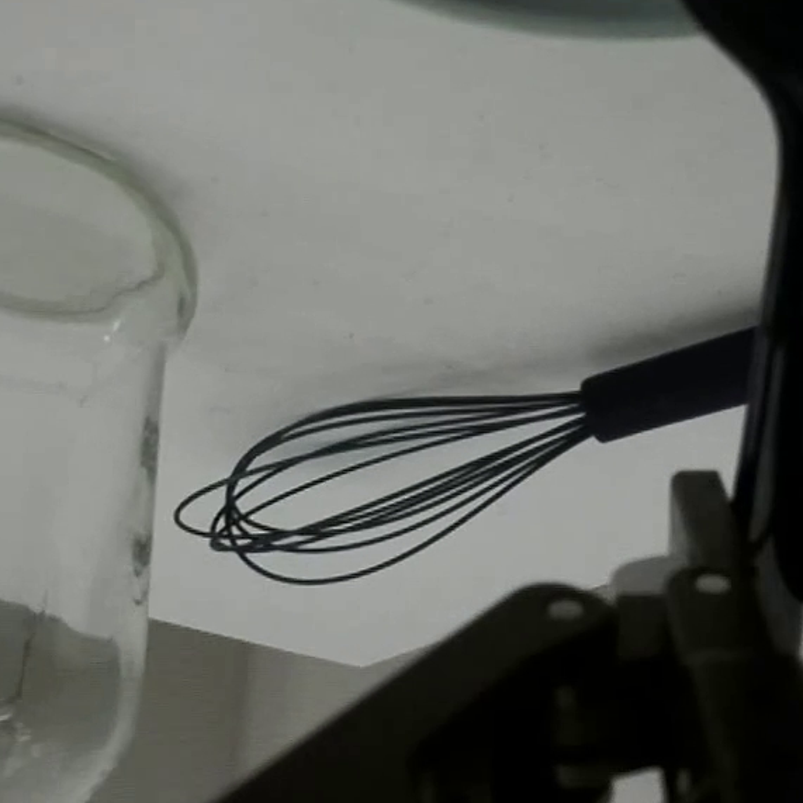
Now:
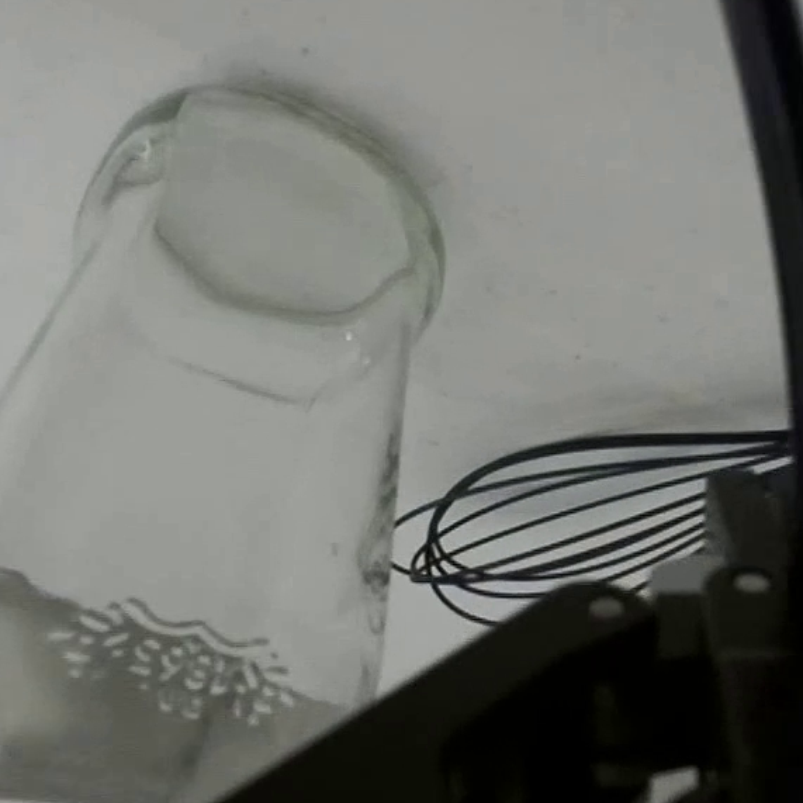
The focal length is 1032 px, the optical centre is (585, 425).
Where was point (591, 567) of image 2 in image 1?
[392, 518]
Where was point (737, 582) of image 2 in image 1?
on the gripper
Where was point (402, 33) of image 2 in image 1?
[120, 64]
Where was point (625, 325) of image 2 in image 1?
[393, 308]
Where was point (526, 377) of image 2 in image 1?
[305, 354]
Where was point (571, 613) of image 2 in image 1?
on the gripper
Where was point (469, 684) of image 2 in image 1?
on the gripper
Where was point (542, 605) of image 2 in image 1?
on the gripper
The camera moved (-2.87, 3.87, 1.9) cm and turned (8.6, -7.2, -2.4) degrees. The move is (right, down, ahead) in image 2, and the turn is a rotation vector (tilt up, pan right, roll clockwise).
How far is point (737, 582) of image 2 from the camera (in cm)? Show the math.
Match in image 1: it moves with the camera, so can't triangulate
Estimated depth ≈ 12.7 cm
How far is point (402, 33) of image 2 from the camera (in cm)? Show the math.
Match in image 1: (120, 64)
Lens distortion: small
Corrected for the turn = (120, 64) rotated by (-8.6, 7.2, 2.4) degrees = (294, 228)
Shift in y = 228 − 33 = 195 px
Pixels from centre = 228 − 425 = -197 px
Depth = (focal length × move down − pixels from centre × move ahead) ÷ shift = (1032 × 3.87 − (-197) × 1.9) ÷ 195 = (3993.84 − (-374.3)) ÷ 195 = 4368.14 ÷ 195 = 22.4 cm
